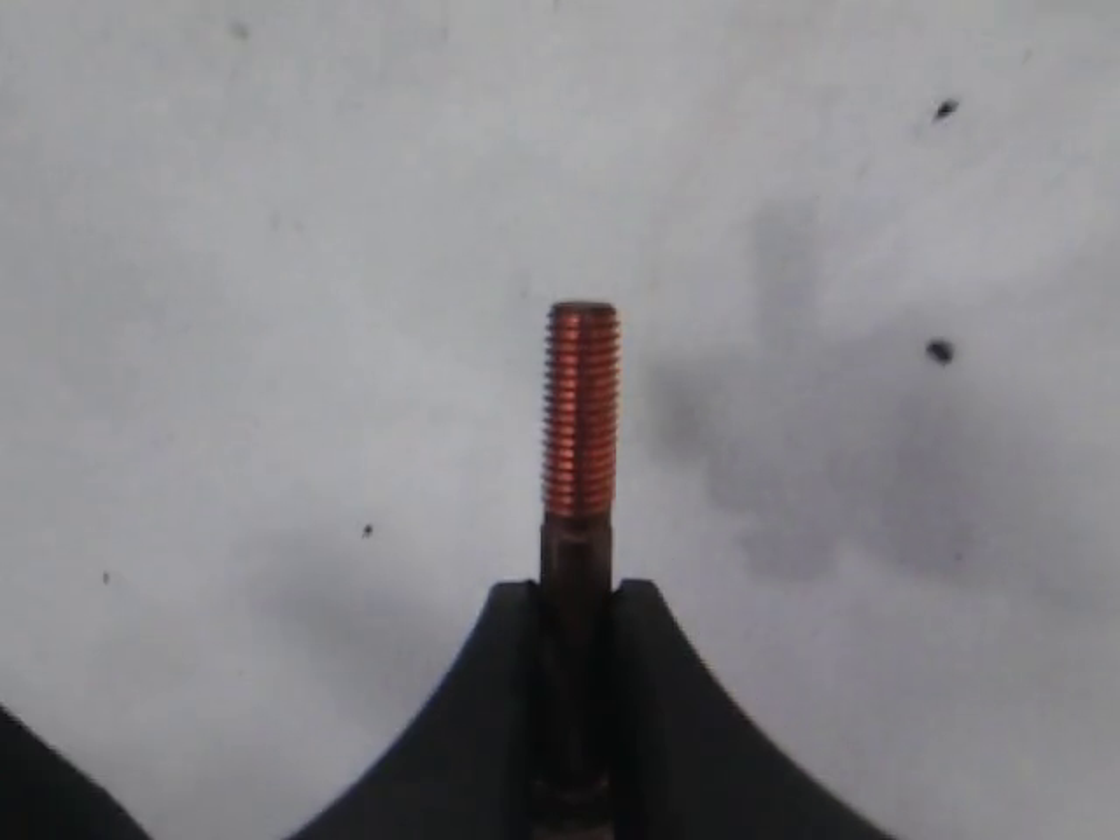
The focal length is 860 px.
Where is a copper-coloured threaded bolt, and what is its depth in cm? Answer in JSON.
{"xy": [581, 422], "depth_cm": 10.2}
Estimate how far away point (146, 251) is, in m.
0.179
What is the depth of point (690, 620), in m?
0.196
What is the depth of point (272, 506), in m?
0.201
